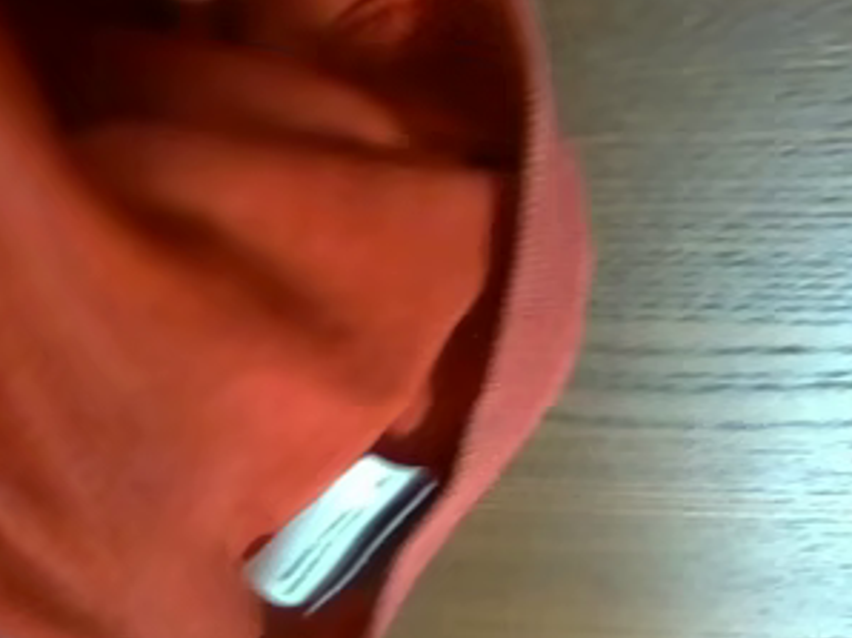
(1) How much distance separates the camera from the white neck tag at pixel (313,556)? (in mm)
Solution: The camera sees the white neck tag at pixel (313,556) at a depth of 159 millimeters.
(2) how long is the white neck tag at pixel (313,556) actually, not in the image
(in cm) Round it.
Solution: The overall length of the white neck tag at pixel (313,556) works out to 3 centimeters.
